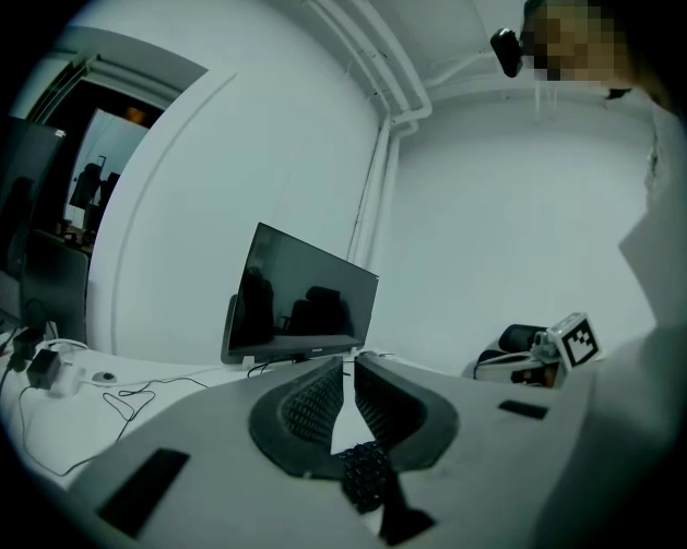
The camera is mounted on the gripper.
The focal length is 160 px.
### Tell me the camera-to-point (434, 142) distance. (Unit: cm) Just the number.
121.4

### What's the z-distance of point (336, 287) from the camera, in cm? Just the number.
62.8

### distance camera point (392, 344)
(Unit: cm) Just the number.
109.9

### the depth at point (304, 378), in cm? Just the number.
7.3

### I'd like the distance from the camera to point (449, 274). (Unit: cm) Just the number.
98.1

